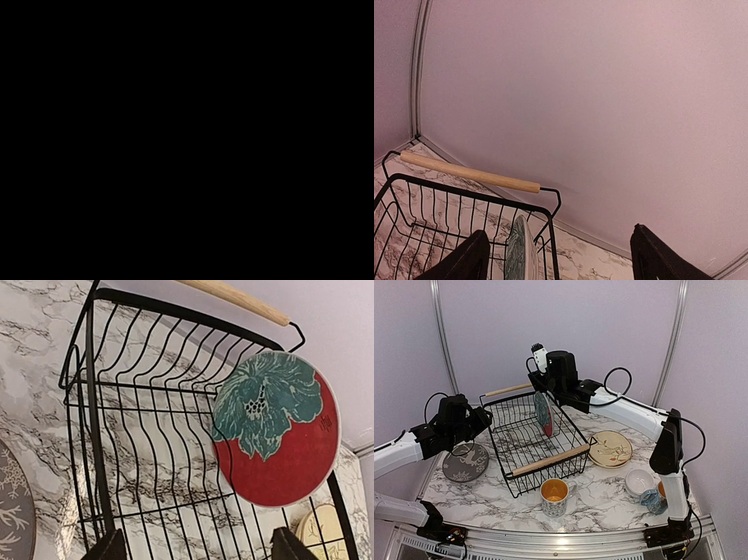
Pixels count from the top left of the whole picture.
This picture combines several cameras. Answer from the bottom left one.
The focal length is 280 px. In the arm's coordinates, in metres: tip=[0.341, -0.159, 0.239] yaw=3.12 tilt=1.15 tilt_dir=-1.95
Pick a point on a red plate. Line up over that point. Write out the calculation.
Red plate: pixel (277, 430)
Spot straight below the gripper: (66, 549)
Error right in the image ≈ 0.220 m
Error up in the image ≈ 0.165 m
Image right, in the arm's axes = (cos(yaw), sin(yaw)) = (cos(3.12), sin(3.12)) = (-1.000, 0.022)
Image up, in the arm's axes = (-sin(yaw), cos(yaw)) = (-0.022, -1.000)
Move = error right · image right + error up · image up = 0.220 · (-1.000, 0.022) + 0.165 · (-0.022, -1.000) = (-0.224, -0.160) m
New position = tip + move = (0.341, -0.159) + (-0.224, -0.160) = (0.117, -0.319) m
Length of the move = √((-0.224)² + (-0.160)²) = 0.275 m
Lined up already (within 0.02 m)? 0.275 ≥ 0.02, so no
